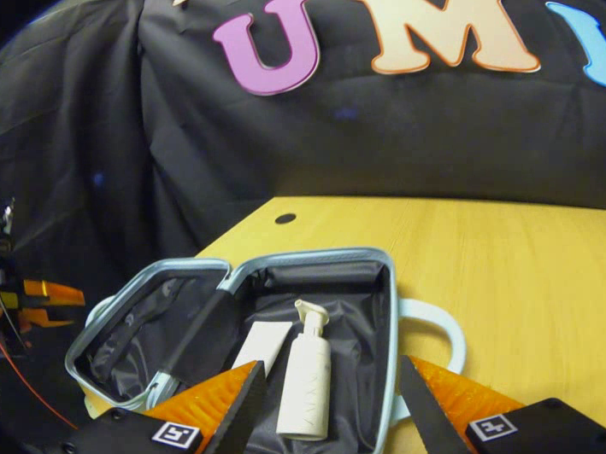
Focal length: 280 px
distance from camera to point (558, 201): 41.8 cm
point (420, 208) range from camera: 58.6 cm
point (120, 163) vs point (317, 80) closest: point (317, 80)
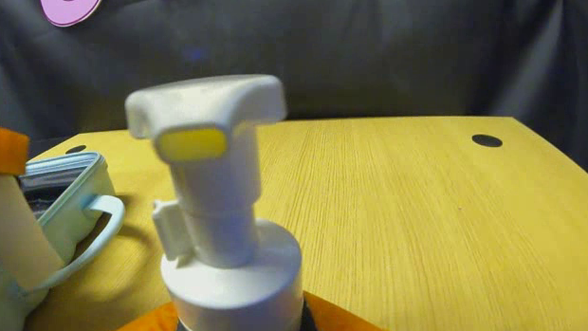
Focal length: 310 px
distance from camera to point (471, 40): 49.1 cm
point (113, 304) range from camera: 20.0 cm
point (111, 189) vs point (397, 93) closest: point (111, 189)
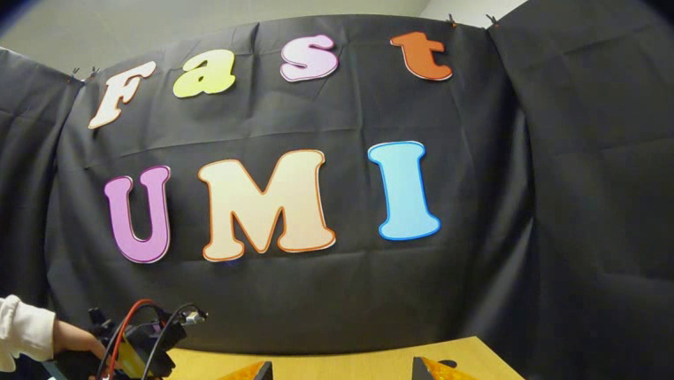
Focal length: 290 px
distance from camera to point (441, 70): 87.6 cm
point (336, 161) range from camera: 79.6 cm
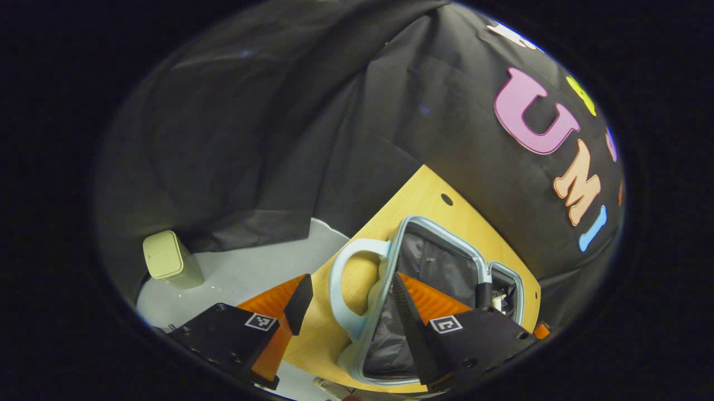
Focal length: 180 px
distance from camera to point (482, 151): 49.3 cm
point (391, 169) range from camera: 75.4 cm
